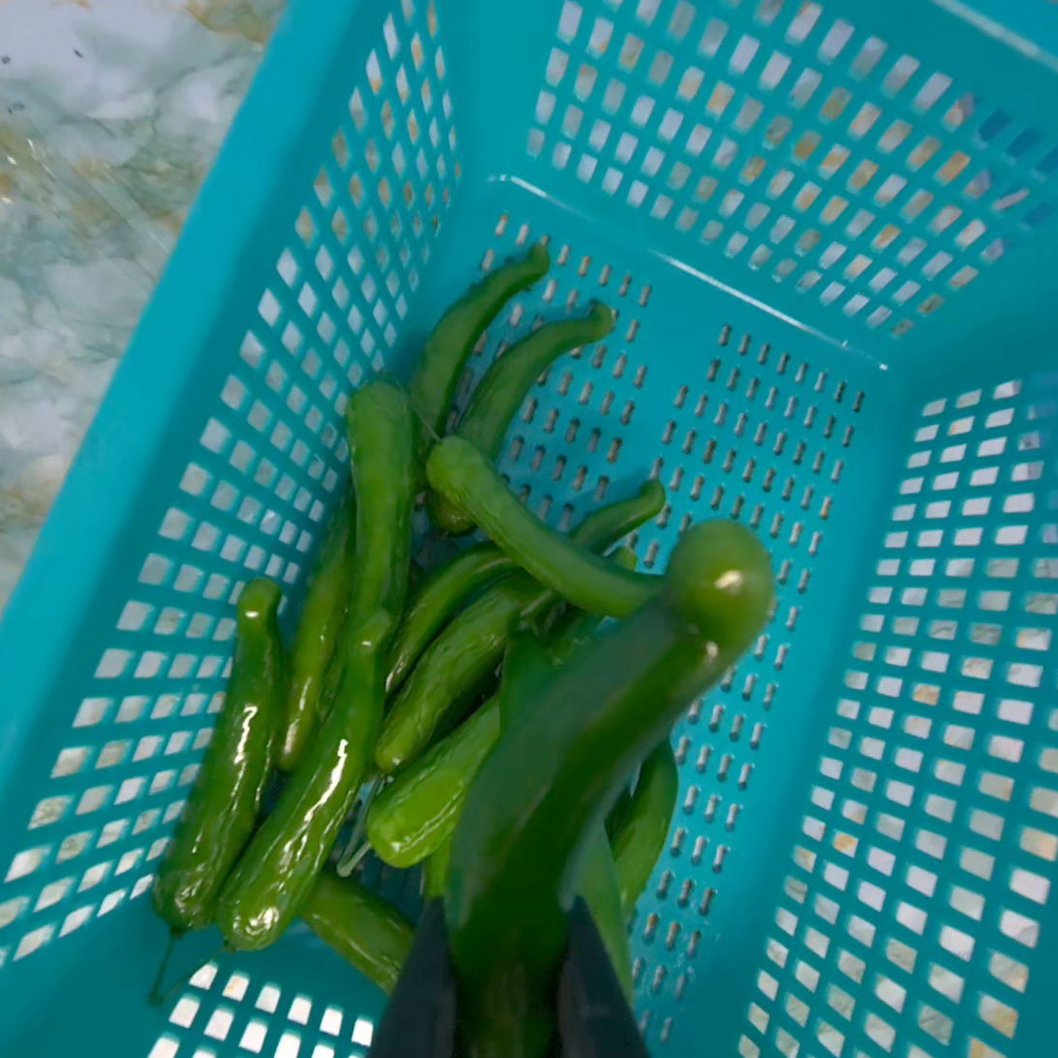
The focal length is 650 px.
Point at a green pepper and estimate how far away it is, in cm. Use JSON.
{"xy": [227, 793], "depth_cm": 18.7}
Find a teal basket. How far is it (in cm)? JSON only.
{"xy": [934, 255], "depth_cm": 22.9}
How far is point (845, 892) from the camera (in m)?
0.217
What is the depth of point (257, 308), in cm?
15.5
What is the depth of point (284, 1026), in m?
0.188
